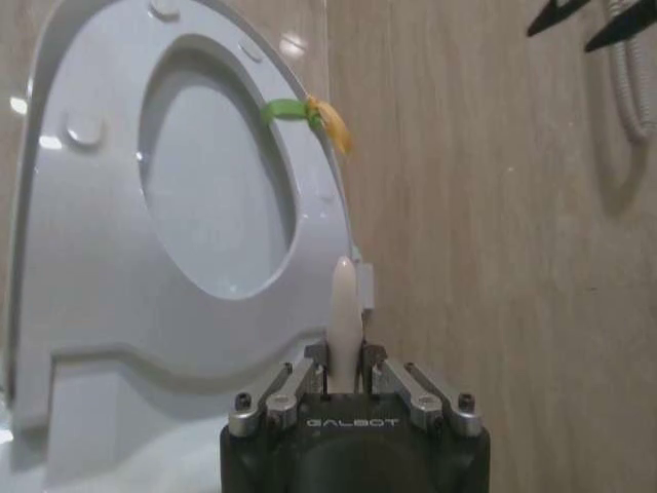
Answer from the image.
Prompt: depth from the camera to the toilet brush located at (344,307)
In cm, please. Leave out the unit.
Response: 20.5

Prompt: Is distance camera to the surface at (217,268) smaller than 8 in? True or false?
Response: false

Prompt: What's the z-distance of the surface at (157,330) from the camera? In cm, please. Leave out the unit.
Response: 32.7

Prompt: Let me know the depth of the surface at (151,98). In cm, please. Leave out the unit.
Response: 43.1

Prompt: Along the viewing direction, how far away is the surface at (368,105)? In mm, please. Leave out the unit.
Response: 921

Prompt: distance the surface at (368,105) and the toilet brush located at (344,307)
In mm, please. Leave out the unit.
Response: 793

